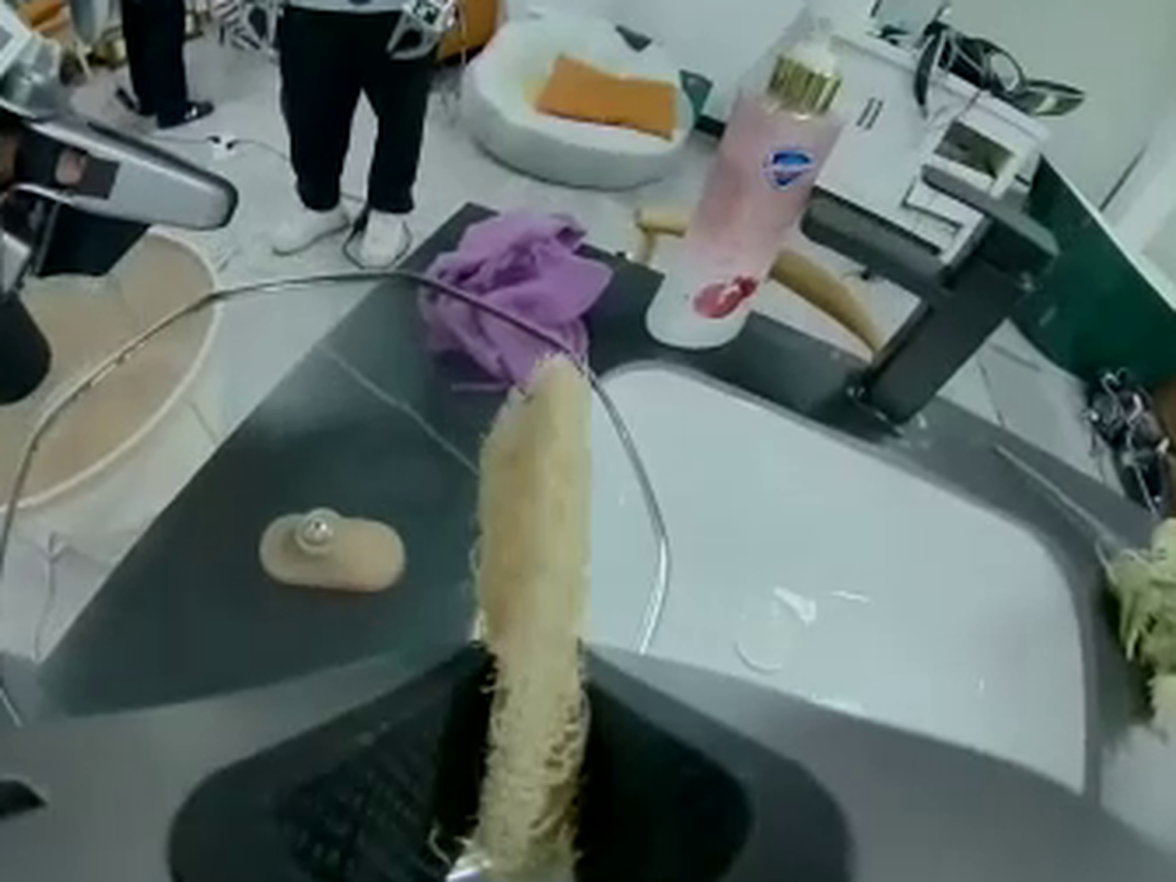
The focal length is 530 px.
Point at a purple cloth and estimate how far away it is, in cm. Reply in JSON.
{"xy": [516, 260], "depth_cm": 36.7}
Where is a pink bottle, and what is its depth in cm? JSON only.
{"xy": [782, 138], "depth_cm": 26.1}
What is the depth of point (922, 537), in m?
0.32
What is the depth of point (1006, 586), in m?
0.30
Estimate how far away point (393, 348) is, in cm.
35.2
